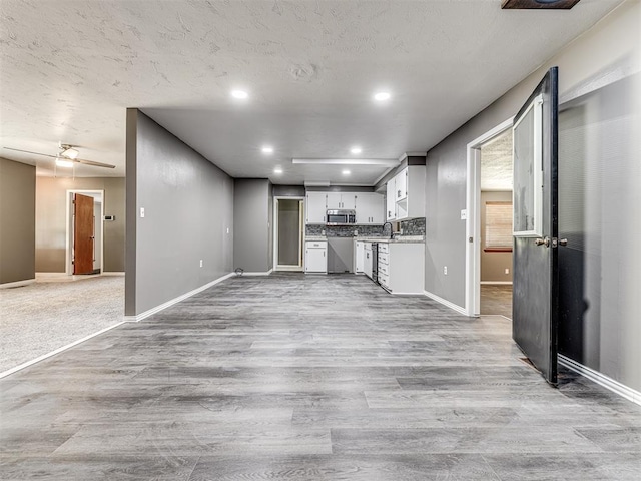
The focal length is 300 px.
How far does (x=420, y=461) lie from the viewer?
1.26 metres

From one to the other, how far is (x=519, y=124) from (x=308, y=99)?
193 centimetres

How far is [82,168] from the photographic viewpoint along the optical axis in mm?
6547

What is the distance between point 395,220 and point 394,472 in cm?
525

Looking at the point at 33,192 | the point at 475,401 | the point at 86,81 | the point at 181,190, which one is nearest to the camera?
the point at 475,401

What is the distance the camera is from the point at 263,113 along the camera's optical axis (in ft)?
11.4

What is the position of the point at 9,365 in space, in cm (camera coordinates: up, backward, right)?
(-90, -216, -224)

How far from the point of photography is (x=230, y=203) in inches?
283

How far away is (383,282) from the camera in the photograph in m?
5.60

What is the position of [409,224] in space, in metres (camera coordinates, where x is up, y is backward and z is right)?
(0.31, -6.01, 1.77)

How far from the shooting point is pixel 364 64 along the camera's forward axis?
245 cm

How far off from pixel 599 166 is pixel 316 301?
337 centimetres

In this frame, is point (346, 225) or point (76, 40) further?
point (346, 225)

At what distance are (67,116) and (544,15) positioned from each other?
489 cm

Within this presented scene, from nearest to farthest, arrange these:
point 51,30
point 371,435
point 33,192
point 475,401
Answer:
point 371,435, point 475,401, point 51,30, point 33,192

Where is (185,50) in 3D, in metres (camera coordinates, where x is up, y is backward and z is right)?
(1.45, -2.30, -1.03)

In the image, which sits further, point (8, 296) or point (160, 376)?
point (8, 296)

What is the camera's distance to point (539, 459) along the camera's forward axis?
50.2 inches

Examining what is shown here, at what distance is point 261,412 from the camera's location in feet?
5.26

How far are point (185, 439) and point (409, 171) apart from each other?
15.9ft

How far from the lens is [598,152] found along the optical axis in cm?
200

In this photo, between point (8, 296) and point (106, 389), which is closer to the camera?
point (106, 389)

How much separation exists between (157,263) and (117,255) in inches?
190
